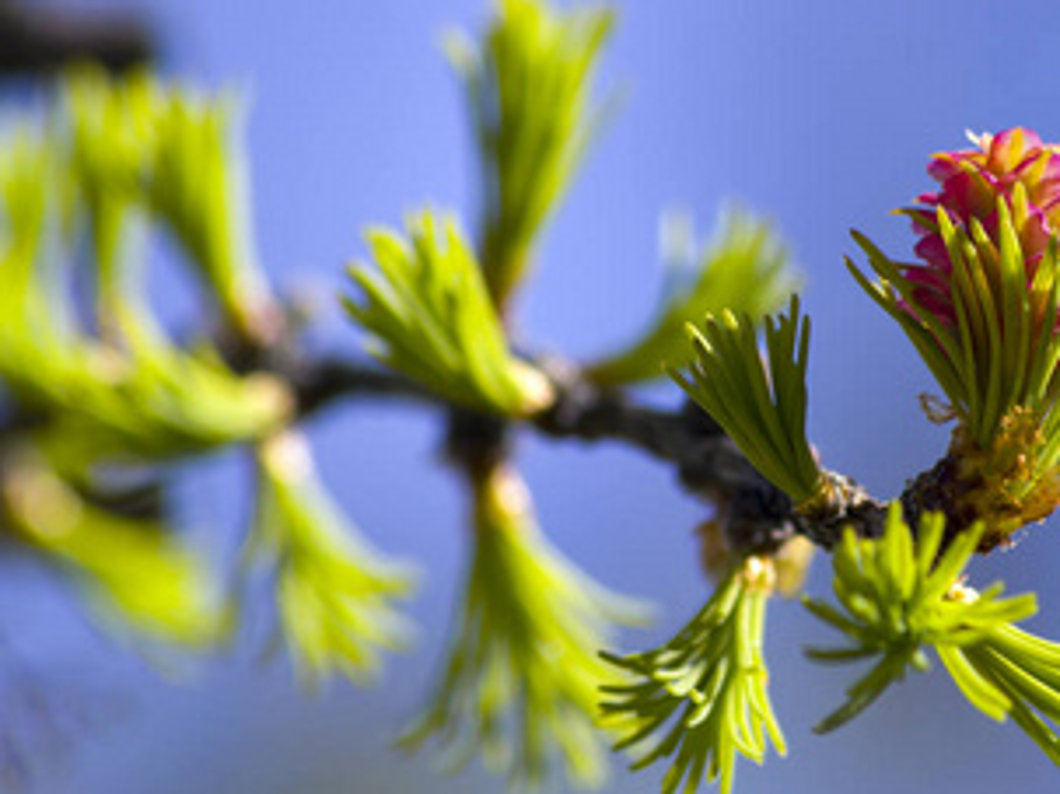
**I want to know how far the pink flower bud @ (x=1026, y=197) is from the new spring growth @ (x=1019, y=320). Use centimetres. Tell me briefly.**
The distance is about 0.6 centimeters.

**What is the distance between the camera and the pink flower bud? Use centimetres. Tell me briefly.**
Its depth is about 10.3 centimeters.

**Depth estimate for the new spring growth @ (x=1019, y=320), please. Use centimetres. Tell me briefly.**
10.2 centimeters, roughly.

